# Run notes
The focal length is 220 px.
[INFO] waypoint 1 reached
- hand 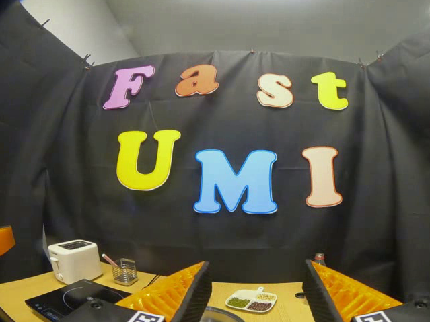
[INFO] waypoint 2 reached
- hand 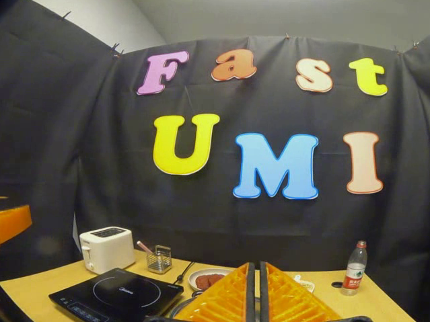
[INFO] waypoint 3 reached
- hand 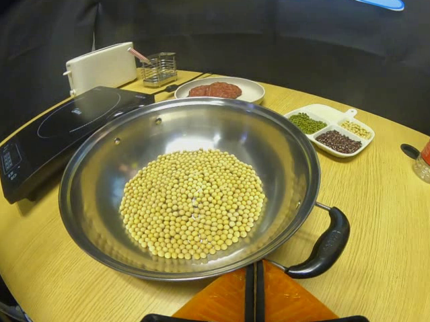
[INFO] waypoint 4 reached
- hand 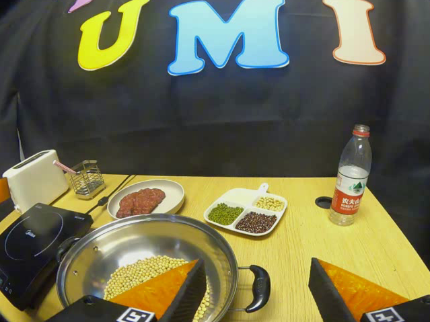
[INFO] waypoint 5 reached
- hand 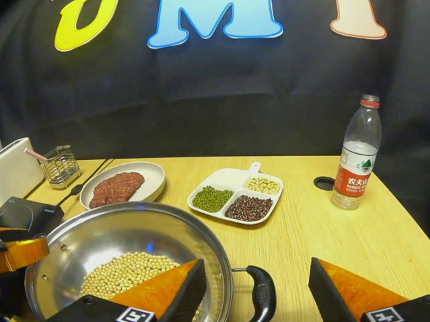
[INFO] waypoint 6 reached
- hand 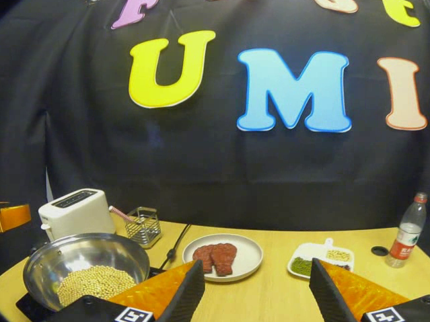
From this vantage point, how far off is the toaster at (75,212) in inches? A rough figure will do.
around 19 in
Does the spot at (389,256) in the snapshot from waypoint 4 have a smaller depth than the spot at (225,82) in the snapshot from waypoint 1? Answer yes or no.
yes
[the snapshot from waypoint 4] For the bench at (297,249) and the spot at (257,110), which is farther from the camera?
the spot at (257,110)
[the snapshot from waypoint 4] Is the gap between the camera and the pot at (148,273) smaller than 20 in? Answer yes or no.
yes
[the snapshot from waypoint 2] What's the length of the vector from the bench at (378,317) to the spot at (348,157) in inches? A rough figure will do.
around 29 in
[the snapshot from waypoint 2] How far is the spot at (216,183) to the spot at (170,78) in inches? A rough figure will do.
around 28 in
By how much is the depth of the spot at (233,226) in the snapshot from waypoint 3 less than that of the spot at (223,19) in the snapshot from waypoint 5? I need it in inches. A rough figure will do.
10 in
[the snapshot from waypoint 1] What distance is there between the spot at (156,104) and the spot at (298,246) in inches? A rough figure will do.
around 42 in
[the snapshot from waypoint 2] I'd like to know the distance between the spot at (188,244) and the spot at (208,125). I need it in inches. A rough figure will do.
around 25 in
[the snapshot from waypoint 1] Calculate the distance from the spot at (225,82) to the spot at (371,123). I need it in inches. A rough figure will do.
around 32 in
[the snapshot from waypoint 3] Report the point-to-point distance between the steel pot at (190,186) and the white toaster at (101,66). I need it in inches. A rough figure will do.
around 22 in
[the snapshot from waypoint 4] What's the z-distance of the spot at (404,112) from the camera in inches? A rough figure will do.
around 19 in
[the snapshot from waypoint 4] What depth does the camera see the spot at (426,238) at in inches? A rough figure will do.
around 20 in
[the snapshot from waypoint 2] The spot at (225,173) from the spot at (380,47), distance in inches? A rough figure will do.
around 52 in
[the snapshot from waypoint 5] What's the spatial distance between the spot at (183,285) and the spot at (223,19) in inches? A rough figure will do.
around 24 in
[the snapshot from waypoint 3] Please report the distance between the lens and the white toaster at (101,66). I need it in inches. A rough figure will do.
around 21 in
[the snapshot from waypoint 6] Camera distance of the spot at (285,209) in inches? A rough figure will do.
around 26 in
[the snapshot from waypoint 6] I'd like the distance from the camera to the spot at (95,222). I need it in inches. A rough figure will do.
around 22 in
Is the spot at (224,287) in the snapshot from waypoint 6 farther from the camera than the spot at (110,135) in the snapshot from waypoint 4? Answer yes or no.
no
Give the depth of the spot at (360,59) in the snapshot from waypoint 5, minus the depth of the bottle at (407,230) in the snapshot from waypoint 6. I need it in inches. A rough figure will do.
4 in
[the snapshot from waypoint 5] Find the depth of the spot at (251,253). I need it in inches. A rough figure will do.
around 11 in
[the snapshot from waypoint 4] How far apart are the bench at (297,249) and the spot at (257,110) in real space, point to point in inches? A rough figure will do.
around 18 in
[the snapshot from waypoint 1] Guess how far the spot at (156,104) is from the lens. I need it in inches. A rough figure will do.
around 44 in
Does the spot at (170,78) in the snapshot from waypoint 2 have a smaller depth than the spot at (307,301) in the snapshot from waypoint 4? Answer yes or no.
no
